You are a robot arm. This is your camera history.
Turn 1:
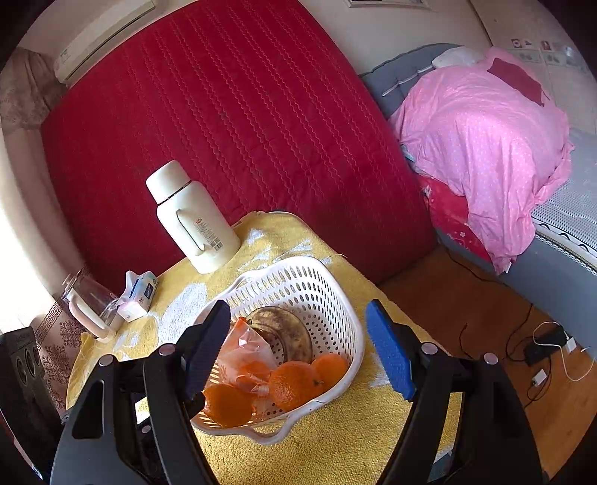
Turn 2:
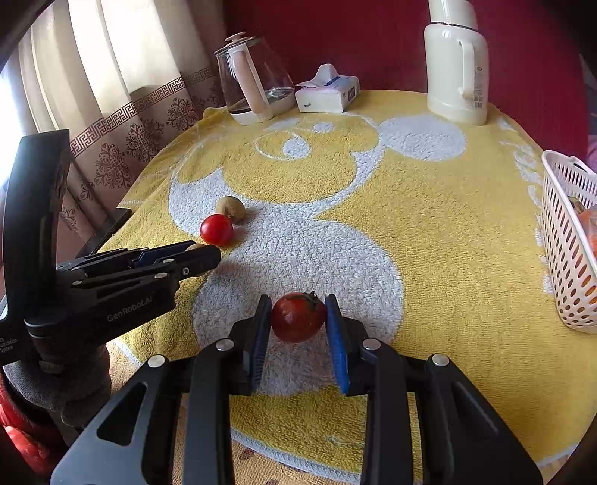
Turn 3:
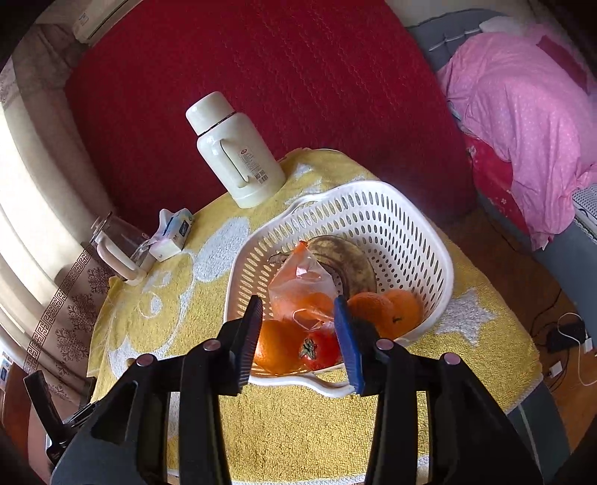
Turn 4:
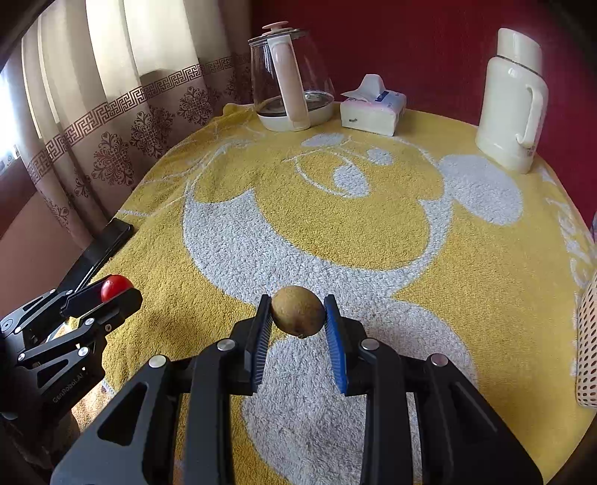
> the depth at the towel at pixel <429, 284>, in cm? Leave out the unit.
15.2
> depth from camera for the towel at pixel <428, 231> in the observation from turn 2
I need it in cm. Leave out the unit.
16.0
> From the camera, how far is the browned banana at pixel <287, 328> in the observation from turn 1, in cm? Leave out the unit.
22.1
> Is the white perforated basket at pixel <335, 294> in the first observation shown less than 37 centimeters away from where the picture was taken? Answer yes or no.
Yes
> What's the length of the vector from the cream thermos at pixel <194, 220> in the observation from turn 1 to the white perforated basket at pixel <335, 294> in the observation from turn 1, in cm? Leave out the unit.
34.2
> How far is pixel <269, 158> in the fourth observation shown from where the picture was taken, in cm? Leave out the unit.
29.6
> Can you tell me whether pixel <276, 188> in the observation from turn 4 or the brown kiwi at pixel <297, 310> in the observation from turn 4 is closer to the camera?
brown kiwi at pixel <297, 310> in the observation from turn 4
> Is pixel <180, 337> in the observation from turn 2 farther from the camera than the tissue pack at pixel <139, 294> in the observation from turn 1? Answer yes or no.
No
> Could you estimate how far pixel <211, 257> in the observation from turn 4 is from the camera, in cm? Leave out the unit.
20.3
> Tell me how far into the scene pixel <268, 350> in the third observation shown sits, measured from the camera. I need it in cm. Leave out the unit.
14.1
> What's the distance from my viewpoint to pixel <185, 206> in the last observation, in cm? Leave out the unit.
26.2
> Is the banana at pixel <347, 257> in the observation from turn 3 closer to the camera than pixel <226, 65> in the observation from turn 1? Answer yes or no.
Yes
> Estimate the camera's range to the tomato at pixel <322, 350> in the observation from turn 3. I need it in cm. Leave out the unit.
12.8
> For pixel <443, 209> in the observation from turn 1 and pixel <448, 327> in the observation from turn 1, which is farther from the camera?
pixel <443, 209> in the observation from turn 1
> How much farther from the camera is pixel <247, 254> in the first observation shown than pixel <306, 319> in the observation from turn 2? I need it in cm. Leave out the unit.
34.7
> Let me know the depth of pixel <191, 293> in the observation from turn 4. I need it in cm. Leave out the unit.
17.9
